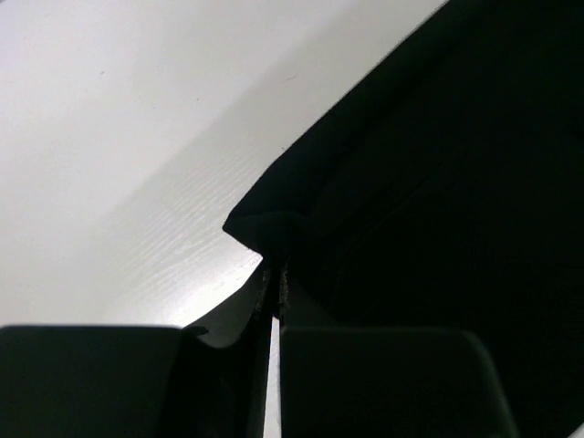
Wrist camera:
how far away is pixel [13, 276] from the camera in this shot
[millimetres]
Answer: 297 mm
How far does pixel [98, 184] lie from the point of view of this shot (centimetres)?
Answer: 29.5 cm
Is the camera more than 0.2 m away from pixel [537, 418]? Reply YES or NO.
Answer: YES
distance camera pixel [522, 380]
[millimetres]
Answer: 270 mm
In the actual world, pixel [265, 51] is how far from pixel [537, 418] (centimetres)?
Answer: 35.4 cm
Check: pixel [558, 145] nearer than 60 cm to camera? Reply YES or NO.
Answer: YES
